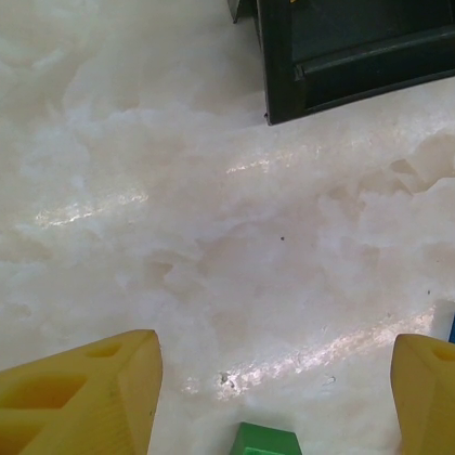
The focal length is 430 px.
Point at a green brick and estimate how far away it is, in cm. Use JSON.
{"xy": [255, 439], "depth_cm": 21.4}
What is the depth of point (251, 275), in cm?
21.7
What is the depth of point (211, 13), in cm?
19.9
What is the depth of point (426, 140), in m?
0.223
